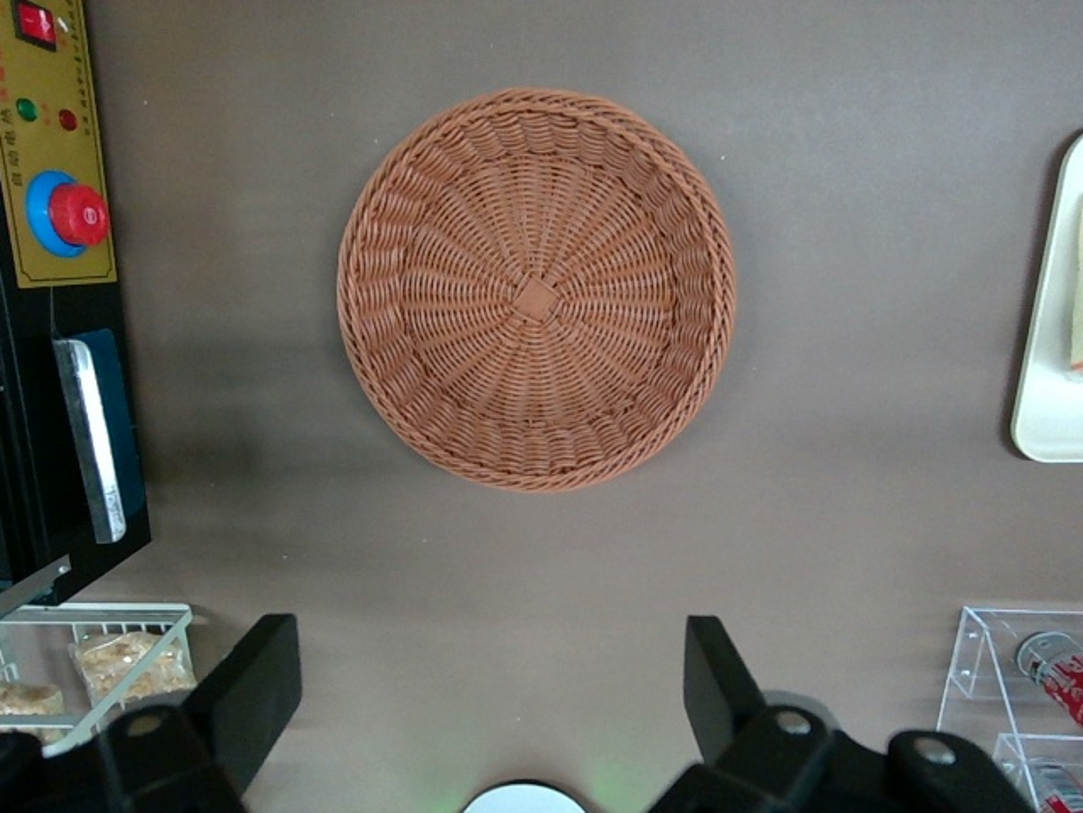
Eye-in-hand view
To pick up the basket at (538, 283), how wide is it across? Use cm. 29.2 centimeters, roughly.
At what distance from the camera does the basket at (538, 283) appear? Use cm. 52.0 centimeters from the camera.
